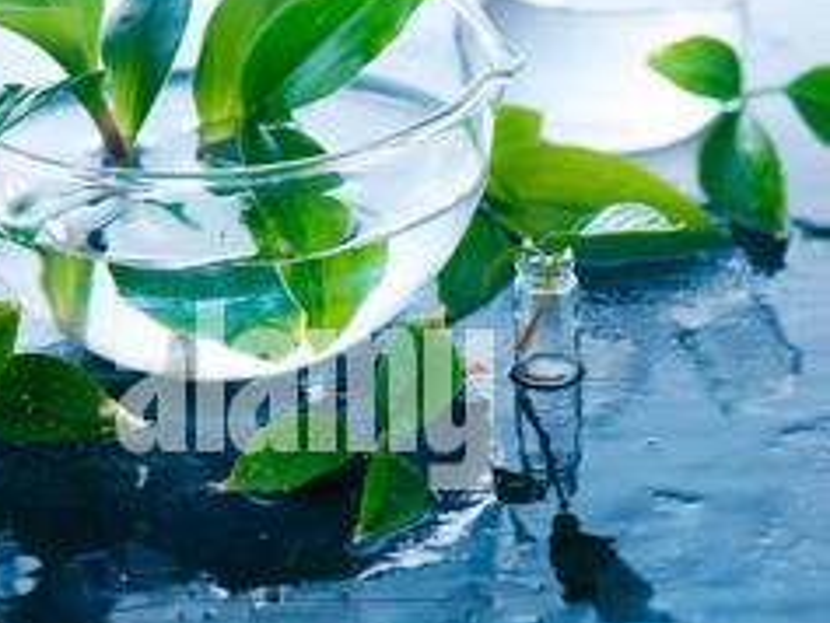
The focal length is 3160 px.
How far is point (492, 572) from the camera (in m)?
0.75
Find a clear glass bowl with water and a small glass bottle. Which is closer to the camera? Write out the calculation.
Clear glass bowl with water: at (211, 215), depth: about 73.6 cm
Small glass bottle: at (544, 320), depth: about 81.3 cm
Comparison: 73.6 < 81.3
Answer: clear glass bowl with water
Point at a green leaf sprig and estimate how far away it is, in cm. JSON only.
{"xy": [232, 82], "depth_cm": 80.2}
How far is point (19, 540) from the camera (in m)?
0.77
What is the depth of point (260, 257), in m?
0.74
